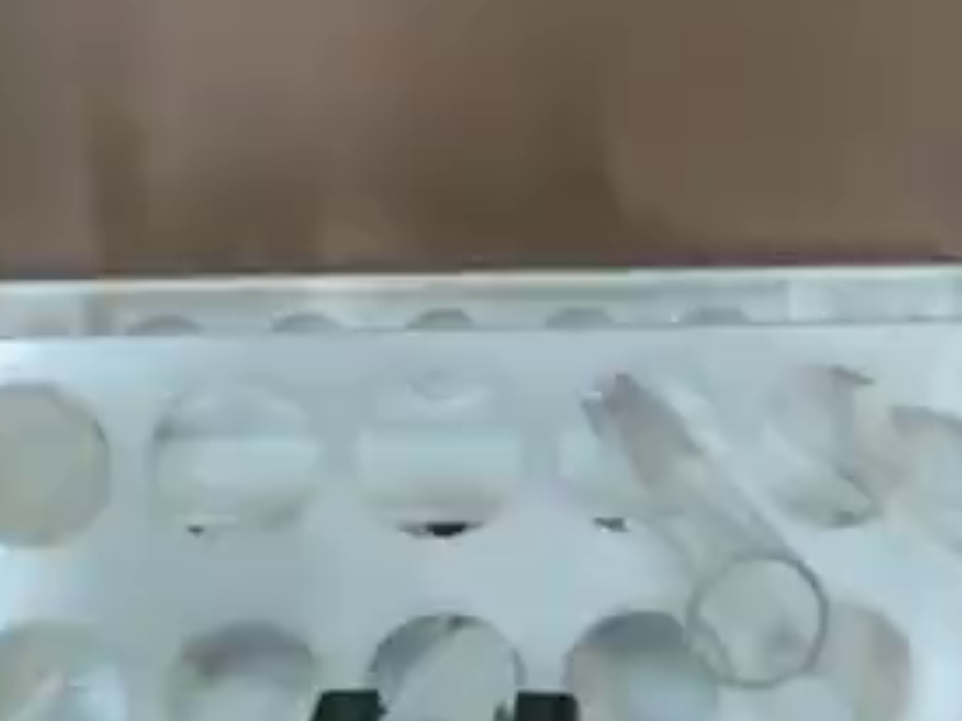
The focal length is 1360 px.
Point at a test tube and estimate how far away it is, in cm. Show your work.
Pixel: (753, 596)
Edges: (654, 390), (785, 676)
Size in the image = sqrt((785 - 654)^2 + (676 - 390)^2) = 315 px
Real size ≈ 4.5 cm
Depth = focal length * real size / size in the image = 1360 * 4.5 / 315 = 19.4 cm
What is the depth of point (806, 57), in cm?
27.5
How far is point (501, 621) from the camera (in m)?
0.188
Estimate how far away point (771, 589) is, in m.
0.190
